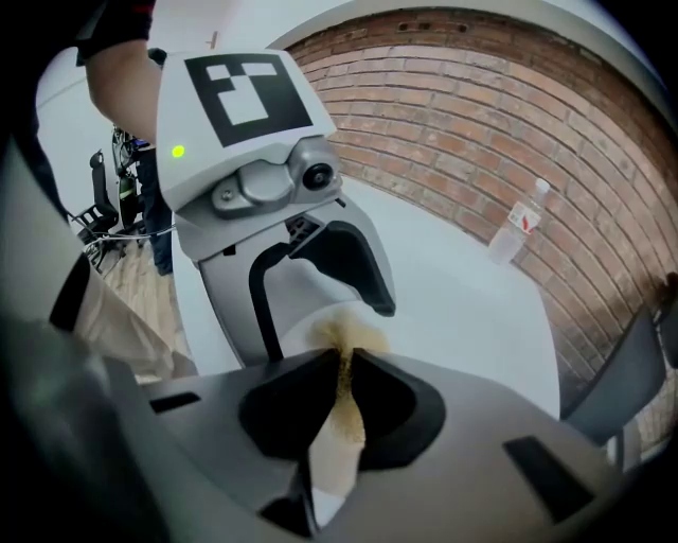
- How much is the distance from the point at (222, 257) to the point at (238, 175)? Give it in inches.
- ~2.0 in.
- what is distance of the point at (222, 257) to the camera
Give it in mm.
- ~83 mm.
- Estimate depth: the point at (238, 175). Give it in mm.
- ~76 mm.
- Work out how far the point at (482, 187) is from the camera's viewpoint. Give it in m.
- ~0.329 m.
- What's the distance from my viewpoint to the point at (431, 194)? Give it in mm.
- ~439 mm.
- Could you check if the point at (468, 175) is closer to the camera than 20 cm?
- Nope.
